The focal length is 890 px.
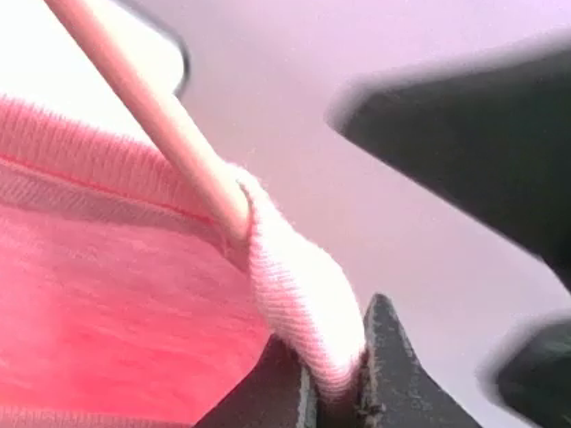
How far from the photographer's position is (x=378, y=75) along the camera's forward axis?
0.726 m

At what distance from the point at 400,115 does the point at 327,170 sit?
581mm

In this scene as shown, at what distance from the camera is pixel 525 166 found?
0.219m

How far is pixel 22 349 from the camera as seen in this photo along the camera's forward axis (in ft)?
0.589

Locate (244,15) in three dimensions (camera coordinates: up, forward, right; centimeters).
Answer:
(16.4, 73.6, -3.2)

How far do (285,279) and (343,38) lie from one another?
629mm

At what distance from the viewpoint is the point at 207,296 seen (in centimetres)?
15.5

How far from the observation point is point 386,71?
0.723 meters

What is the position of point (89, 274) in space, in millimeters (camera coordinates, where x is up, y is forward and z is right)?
(-11, 163, -35)

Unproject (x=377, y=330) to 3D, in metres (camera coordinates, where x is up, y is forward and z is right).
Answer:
(-0.016, 0.123, 0.013)

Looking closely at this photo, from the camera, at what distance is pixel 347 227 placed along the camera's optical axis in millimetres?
809

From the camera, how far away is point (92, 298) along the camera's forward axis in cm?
16.6

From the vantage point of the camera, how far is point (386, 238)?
0.801m

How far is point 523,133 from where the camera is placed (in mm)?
215

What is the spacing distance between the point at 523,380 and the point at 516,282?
2.235ft

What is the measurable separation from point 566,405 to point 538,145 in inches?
4.15
